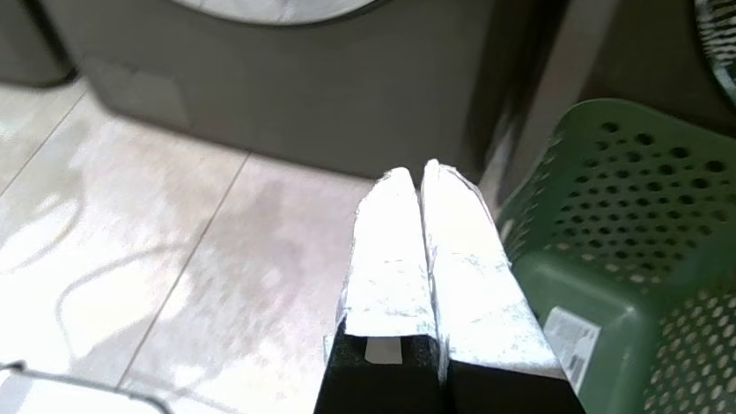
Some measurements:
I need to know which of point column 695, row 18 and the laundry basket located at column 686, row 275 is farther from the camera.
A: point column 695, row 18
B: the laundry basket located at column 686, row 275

B

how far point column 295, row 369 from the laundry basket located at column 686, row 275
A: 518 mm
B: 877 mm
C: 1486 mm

A

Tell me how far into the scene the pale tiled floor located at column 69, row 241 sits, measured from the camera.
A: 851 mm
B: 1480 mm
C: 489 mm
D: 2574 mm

A

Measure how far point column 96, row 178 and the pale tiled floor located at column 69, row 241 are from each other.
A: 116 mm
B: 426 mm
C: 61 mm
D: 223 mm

A

